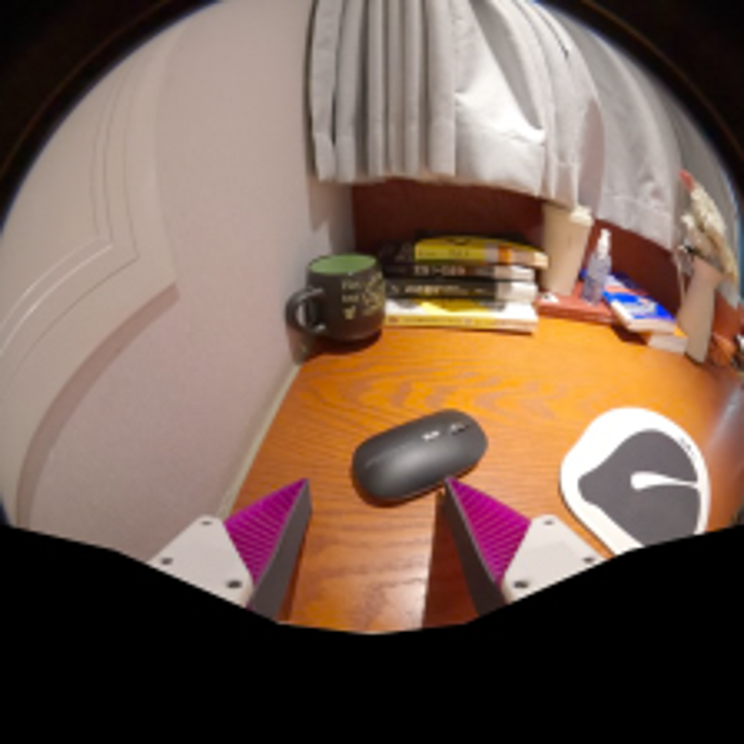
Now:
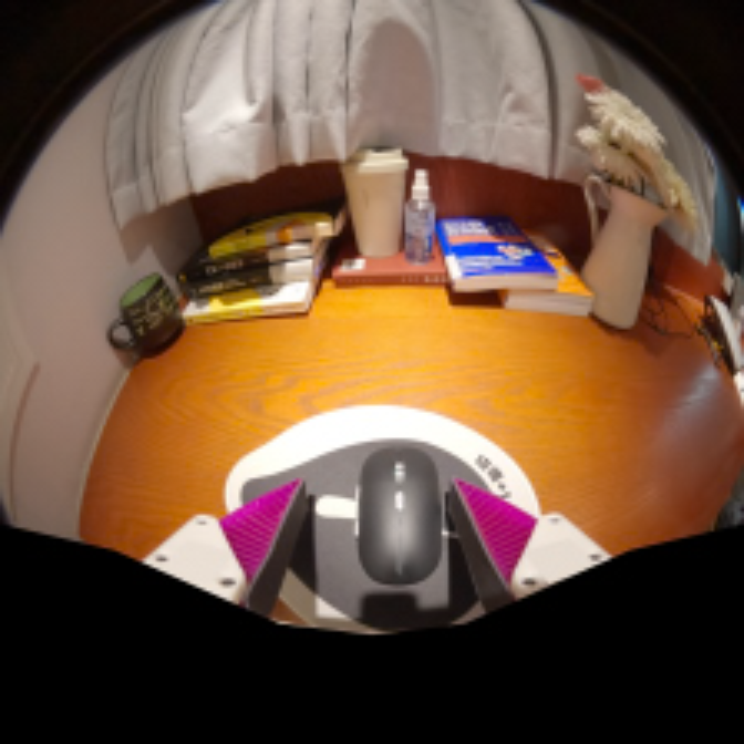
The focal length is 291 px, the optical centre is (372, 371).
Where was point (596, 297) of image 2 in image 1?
[689, 339]
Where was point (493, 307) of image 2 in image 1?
[640, 344]
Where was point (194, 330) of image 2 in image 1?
[399, 332]
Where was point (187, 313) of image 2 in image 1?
[390, 311]
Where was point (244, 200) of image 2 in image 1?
[419, 213]
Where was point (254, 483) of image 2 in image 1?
[584, 478]
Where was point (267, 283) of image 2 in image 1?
[489, 298]
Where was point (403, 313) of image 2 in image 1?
[600, 343]
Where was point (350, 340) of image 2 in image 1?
[581, 360]
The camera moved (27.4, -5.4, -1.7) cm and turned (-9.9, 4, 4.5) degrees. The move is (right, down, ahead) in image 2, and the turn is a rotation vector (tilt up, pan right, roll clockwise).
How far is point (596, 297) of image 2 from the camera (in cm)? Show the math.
Same point in image 1: (689, 339)
Lens distortion: too large to triangulate
Depth by eye ≈ 32.3 cm
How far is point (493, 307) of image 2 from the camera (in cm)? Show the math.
Same point in image 1: (640, 344)
Lens distortion: too large to triangulate
Depth by eye ≈ 36.0 cm
